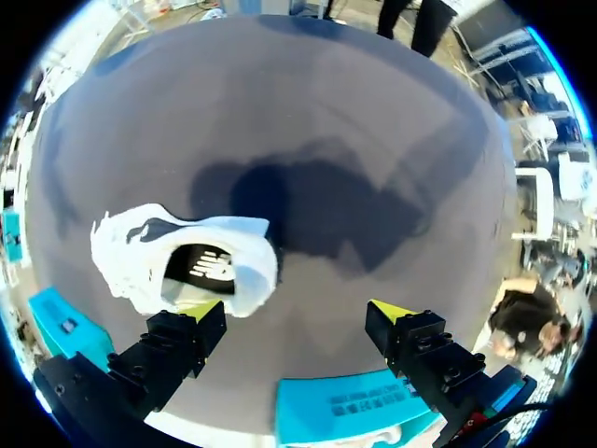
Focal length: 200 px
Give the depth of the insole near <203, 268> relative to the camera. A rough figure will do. about 20 cm
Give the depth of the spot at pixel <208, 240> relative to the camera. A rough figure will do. about 16 cm
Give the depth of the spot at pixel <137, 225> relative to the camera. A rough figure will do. about 17 cm
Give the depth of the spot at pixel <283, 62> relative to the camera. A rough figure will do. about 21 cm
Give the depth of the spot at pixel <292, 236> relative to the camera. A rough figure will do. about 24 cm
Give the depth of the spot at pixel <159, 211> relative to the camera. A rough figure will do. about 22 cm
